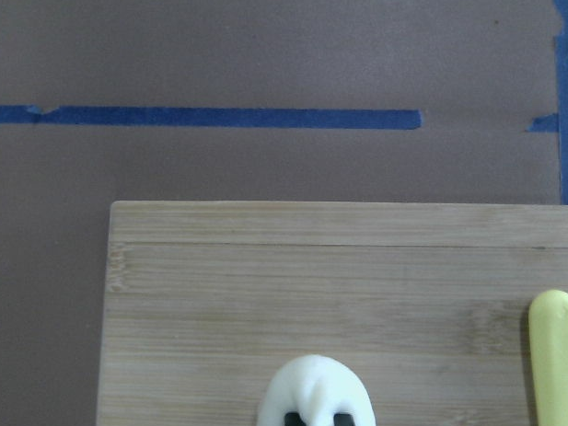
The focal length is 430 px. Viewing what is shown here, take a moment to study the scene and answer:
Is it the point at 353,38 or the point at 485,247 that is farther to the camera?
the point at 353,38

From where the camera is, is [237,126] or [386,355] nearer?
[386,355]

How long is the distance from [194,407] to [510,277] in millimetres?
149

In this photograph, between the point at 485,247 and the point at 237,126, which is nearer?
the point at 485,247

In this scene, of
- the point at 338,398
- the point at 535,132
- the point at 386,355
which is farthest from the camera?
the point at 535,132

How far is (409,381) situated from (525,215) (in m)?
0.090

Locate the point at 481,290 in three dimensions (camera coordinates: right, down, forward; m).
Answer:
(0.087, 0.034, 0.187)

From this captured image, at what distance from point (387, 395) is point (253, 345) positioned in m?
0.061

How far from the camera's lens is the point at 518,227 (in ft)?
0.624

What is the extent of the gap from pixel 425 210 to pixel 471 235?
0.023 meters

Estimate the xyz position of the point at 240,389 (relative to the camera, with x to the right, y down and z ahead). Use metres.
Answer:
(-0.019, 0.077, 0.186)

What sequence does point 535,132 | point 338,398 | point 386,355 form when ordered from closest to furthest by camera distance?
1. point 338,398
2. point 386,355
3. point 535,132

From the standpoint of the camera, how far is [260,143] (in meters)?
0.214

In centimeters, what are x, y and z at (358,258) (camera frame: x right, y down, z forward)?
(3.3, 2.0, 19.1)

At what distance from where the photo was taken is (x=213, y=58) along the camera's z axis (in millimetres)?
220

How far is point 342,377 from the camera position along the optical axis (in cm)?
17.1

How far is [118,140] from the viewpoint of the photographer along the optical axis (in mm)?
217

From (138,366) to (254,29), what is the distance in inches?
6.86

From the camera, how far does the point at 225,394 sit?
18.6 cm

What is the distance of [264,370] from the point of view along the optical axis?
0.612ft

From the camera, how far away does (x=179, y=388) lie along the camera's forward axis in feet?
0.614

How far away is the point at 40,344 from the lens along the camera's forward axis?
20.7cm

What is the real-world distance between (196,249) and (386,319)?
0.090 meters
